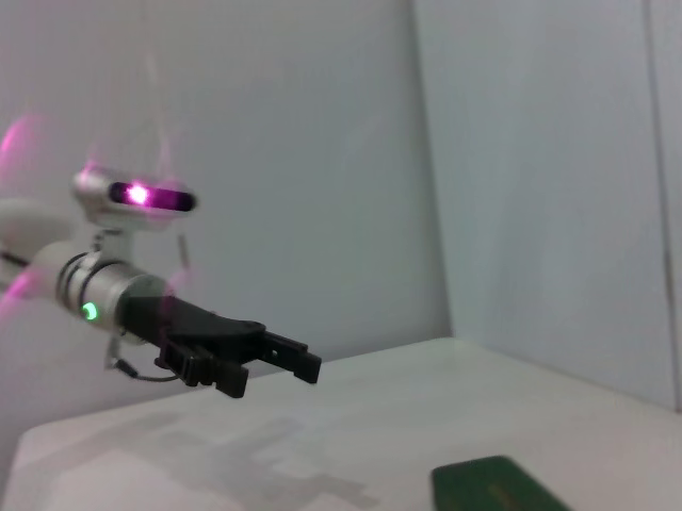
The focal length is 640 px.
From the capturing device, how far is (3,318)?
0.750 metres

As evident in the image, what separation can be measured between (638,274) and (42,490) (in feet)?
1.962

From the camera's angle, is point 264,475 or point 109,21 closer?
point 264,475

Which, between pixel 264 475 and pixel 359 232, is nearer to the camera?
pixel 264 475

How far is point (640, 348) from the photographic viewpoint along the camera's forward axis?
651mm

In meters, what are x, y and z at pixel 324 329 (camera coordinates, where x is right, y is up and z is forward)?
(-0.034, -0.105, 0.932)

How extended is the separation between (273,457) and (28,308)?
0.356 metres

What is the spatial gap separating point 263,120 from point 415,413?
1.381 ft

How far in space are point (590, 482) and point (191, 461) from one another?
364mm

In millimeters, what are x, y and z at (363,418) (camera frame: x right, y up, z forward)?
(17, -176, 704)

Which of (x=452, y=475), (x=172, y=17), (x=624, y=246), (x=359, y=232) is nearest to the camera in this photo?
(x=452, y=475)

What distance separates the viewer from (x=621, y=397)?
27.23 inches

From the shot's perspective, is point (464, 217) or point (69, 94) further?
point (464, 217)

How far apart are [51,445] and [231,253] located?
0.307 m

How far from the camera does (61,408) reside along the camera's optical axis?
79.0 cm

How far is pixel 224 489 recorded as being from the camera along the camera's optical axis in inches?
22.44

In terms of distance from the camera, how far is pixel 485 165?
83.1 centimetres

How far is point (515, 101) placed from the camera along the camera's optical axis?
75.8cm

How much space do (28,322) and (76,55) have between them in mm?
314

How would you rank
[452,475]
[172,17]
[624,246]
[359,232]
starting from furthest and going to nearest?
[359,232] > [172,17] > [624,246] > [452,475]

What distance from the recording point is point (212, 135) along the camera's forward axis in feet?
2.701

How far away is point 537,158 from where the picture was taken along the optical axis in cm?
74.0

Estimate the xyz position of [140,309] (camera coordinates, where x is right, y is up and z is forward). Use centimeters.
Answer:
(-15.5, -3.9, 48.2)
